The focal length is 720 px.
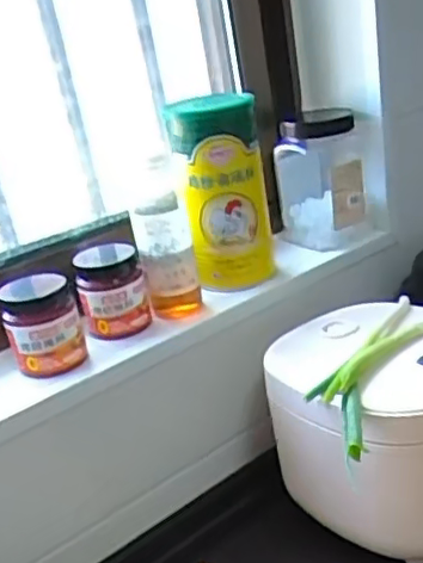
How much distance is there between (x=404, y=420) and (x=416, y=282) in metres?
0.264

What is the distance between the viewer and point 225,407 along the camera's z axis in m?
0.810

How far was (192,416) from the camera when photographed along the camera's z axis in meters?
0.788

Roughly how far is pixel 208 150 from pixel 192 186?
41 mm

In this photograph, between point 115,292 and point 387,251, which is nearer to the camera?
point 115,292

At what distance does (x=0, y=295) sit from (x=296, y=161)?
0.411 m

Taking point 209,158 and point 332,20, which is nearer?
point 209,158

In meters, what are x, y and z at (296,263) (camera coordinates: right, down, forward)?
(0.112, -0.023, 0.942)

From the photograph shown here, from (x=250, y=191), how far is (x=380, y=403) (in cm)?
30.2

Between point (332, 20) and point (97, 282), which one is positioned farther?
point (332, 20)

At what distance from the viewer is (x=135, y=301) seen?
0.754 m

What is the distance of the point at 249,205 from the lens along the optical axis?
2.663 feet

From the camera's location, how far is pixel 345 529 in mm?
687

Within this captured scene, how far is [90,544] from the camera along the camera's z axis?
730 millimetres

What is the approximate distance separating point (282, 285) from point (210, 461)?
0.717 ft

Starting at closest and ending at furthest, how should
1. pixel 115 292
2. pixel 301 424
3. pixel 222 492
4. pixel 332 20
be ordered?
pixel 301 424 < pixel 115 292 < pixel 222 492 < pixel 332 20

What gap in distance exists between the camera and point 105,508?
0.737 m

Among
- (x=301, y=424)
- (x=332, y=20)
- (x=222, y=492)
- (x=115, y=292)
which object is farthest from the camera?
(x=332, y=20)

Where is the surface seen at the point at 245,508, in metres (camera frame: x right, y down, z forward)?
(0.040, 0.277, 0.853)

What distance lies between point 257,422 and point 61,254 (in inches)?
11.45

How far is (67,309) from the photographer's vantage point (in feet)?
2.326

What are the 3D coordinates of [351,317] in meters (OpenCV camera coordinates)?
(0.154, 0.040, 0.782)

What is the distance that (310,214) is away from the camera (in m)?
0.905
